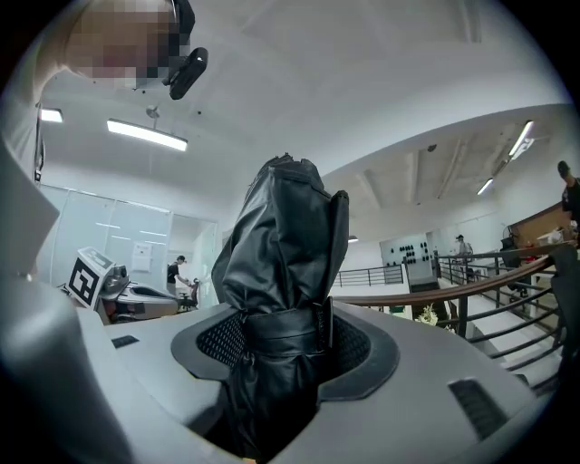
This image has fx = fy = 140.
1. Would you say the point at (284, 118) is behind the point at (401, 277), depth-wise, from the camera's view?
No.
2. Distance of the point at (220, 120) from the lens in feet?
5.9ft.
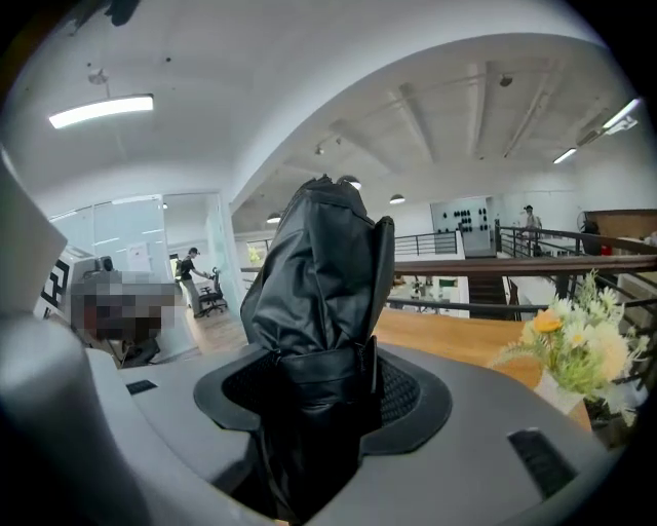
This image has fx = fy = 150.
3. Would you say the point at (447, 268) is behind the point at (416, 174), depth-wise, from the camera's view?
No.
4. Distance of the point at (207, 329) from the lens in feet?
7.6ft.
